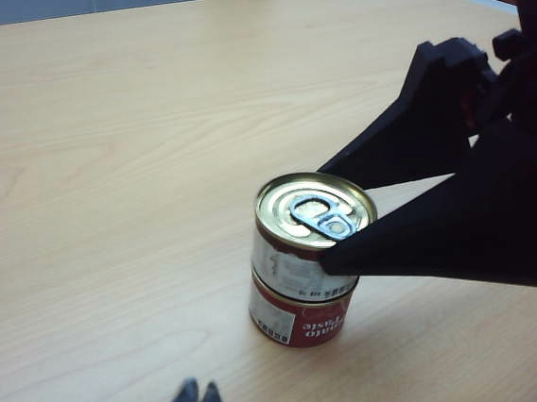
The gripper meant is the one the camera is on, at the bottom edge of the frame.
**Question:** From the wrist camera view, how far is the can seen at (306, 210) from the fingertips? Tell me briefly.
**Answer:** roughly 11 cm

